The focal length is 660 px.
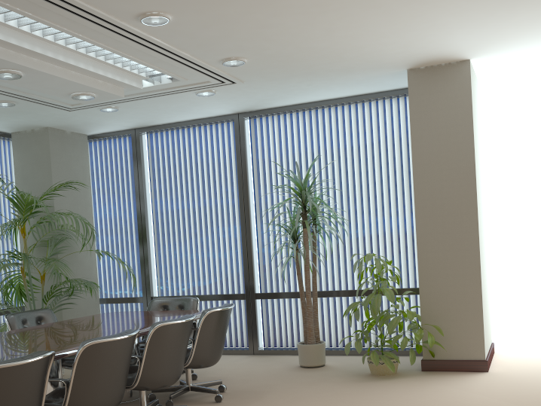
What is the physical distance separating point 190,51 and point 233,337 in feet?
13.4

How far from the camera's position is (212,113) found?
27.3 feet

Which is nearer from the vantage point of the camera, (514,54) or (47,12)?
(47,12)

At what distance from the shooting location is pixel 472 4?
199 inches

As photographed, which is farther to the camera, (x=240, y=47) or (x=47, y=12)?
(x=240, y=47)

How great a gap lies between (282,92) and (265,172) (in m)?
1.30

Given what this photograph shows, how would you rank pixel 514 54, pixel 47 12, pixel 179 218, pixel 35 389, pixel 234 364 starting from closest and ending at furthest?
pixel 35 389 → pixel 47 12 → pixel 514 54 → pixel 234 364 → pixel 179 218

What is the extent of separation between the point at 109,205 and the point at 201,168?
1519 millimetres

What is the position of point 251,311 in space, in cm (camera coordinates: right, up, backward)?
(-24, -137, -830)

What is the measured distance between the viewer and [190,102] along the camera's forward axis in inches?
301

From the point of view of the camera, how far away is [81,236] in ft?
27.0

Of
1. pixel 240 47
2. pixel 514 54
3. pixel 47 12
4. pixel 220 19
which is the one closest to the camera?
pixel 47 12

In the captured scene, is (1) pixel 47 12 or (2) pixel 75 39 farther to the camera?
(2) pixel 75 39

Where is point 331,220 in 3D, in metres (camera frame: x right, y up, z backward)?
(0.74, -0.21, -8.07)

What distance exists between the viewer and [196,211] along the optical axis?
8750mm

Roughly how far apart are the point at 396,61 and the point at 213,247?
349 cm

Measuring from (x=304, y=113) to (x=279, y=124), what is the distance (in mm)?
336

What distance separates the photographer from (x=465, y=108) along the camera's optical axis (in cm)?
661

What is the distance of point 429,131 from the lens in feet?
22.1

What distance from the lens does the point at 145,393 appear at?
5.23m

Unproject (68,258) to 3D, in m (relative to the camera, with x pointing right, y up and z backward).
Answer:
(-2.62, -0.72, -8.54)

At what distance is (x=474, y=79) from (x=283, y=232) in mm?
2546

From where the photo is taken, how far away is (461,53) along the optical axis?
6367 millimetres
